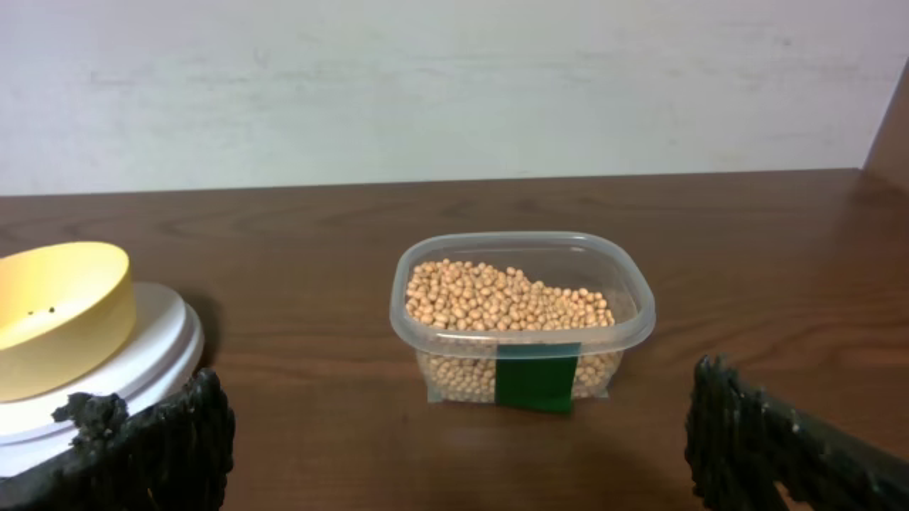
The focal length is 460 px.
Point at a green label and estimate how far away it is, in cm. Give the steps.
Position in the image: (534, 381)
Opposite edges: (496, 378), (573, 378)
Size in pixels = 573 − 496 = 77 px
Real size ≈ 4.4 cm
Depth = focal length × real size / size in pixels = 460 × 4.4 / 77 = 26.3 cm
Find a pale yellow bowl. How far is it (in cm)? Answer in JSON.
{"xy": [74, 293], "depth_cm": 32.2}
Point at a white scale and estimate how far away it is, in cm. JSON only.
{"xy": [144, 374], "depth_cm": 28.2}
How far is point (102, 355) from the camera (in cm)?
27.6
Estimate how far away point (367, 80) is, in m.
0.535
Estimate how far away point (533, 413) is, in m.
0.292
